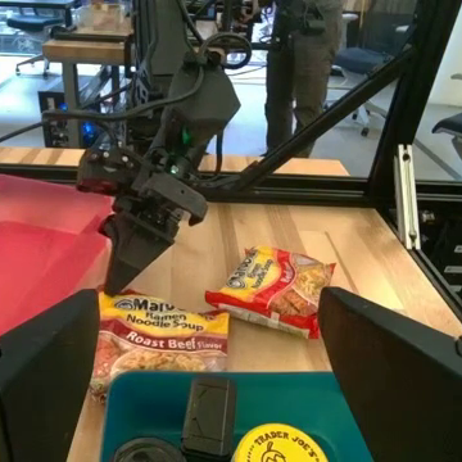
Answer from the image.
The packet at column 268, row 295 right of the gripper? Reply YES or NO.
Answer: YES.
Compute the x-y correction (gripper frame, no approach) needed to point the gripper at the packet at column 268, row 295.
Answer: 8.0cm right / 14.6cm down.
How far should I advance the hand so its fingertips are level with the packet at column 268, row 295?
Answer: 27.8cm forward.
